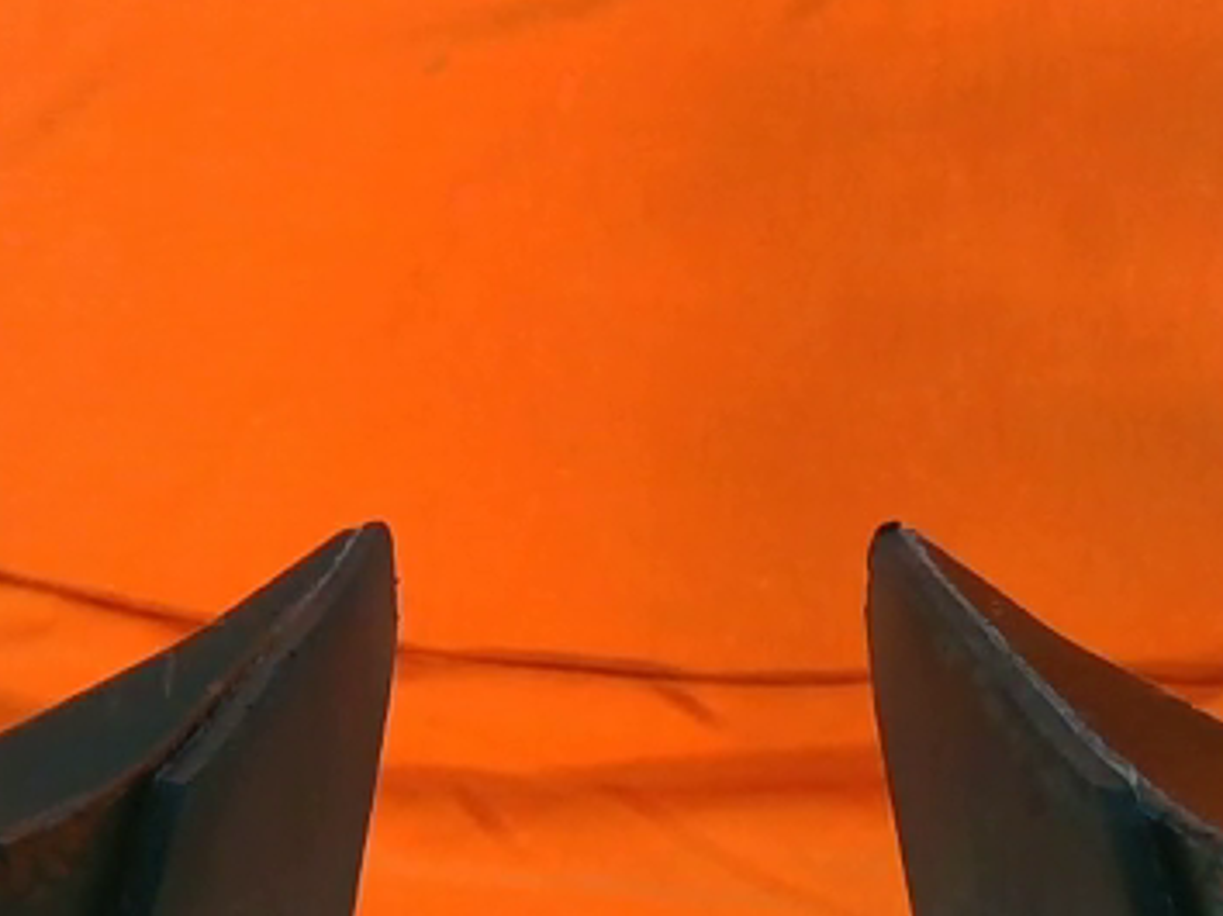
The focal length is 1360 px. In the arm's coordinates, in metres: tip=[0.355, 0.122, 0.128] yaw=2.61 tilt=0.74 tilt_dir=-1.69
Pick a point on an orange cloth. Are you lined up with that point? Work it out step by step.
Orange cloth: pixel (613, 67)
Going straight down, the gripper lands at: (844, 374)
Gap right in the image ≈ -0.043 m
Gap up in the image ≈ 0.056 m
Image right, in the arm's axes = (cos(yaw), sin(yaw)) = (cos(2.61), sin(2.61)) = (-0.862, 0.507)
Image up, in the arm's axes = (-sin(yaw), cos(yaw)) = (-0.507, -0.862)
Move = gap right × image right + gap up × image up = -0.043 × (-0.862, 0.507) + 0.056 × (-0.507, -0.862) = (0.009, -0.070) m
Target = tip + move = (0.355, 0.122) + (0.009, -0.070) = (0.364, 0.052) m
Distance to move = √(0.009² + (-0.070)²) = 0.071 m
Lined up (within 0.02 m)? 0.071 ≥ 0.02, so no
